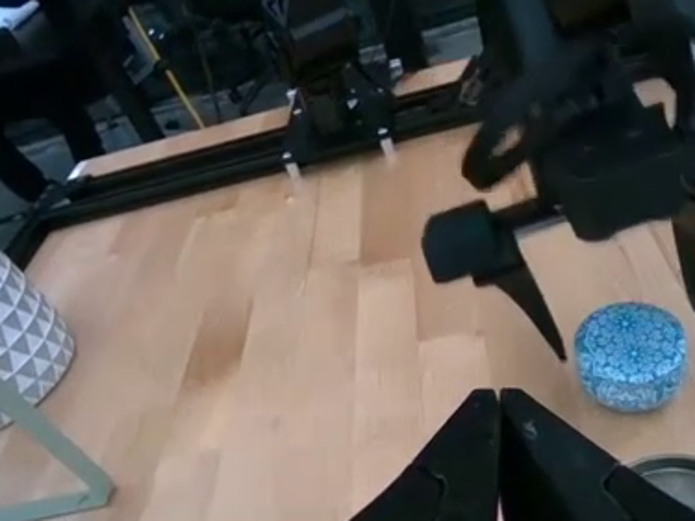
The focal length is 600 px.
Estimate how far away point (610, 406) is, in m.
0.356
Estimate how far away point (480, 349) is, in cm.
42.3
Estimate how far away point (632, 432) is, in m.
0.351
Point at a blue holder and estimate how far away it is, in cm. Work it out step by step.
Position in the image: (631, 340)
Edges: (577, 358), (686, 358)
Span in the image = 686 − 577 = 109 px
Physical span ≈ 6.0 cm
Distance = focal length × physical span / span in the image = 600 × 6.0 / 109 = 33.0 cm
